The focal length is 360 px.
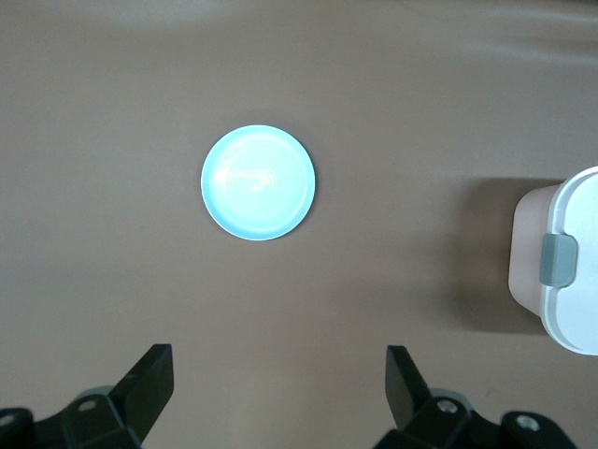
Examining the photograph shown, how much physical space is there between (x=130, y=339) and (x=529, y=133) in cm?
75.3

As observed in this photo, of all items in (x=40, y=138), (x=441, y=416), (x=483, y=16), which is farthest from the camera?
(x=40, y=138)

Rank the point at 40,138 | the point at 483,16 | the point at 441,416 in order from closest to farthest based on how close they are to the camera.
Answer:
the point at 441,416, the point at 483,16, the point at 40,138

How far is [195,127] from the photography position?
1.964 ft

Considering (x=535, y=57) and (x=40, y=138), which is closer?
(x=535, y=57)

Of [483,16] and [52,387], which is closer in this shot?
[483,16]

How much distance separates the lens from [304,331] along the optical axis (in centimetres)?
61.7

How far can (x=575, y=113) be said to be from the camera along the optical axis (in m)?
0.58

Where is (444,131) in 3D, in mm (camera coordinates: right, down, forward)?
(231, -157, 585)

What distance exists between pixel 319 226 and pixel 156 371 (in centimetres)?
48.0

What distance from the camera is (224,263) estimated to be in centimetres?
61.3

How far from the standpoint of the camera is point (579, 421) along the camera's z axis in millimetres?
612

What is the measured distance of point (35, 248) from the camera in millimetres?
623

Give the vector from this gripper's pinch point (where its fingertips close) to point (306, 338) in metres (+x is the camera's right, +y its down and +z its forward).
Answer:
(0.017, 0.125, 0.454)

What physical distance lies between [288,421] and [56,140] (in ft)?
2.05

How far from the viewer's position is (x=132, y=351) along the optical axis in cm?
63.0

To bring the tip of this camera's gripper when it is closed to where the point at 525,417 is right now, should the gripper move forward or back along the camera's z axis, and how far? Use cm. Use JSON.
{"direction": "back", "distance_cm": 6.6}

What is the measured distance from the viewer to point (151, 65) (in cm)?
59.4

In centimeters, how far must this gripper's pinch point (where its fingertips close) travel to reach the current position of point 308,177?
44.5

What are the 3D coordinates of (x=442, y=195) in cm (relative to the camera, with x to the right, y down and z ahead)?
(23.0, -5.3, 59.3)

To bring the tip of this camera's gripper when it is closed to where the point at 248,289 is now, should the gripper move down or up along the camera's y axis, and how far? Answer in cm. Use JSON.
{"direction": "down", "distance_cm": 4.1}

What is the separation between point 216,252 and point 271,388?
0.837ft

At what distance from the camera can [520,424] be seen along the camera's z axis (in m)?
0.10

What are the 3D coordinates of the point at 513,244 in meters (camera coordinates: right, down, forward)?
(0.341, 0.026, 0.581)

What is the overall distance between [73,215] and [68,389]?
31.0 cm

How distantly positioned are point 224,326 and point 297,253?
0.18m
